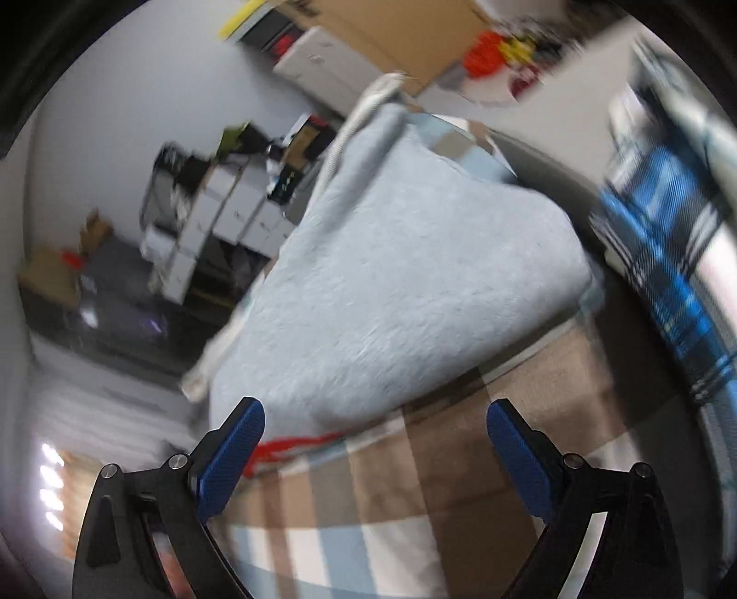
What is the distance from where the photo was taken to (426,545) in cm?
15.9

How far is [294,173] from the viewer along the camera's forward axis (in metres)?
1.054

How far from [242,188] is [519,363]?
4.726 ft

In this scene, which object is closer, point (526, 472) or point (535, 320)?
point (526, 472)

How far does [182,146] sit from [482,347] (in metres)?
1.886

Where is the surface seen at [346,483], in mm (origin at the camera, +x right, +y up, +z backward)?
(-27, -152, -233)

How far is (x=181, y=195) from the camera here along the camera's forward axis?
1160 mm

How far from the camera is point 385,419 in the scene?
0.226 metres

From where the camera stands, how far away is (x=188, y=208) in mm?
1170

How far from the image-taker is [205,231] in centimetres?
128.2

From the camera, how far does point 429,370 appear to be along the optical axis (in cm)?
16.2

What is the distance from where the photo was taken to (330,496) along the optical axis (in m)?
0.241

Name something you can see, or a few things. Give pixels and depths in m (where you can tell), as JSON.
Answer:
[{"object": "checked cloth", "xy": [438, 483], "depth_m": 0.174}, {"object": "blue plaid fabric", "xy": [658, 257]}]

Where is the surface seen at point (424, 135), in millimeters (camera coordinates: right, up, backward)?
(61, 232, -303)

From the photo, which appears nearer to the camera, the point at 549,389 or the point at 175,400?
the point at 549,389

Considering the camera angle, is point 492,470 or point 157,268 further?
point 157,268

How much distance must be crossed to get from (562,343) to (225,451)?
178 mm

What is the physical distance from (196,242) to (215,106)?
805 mm
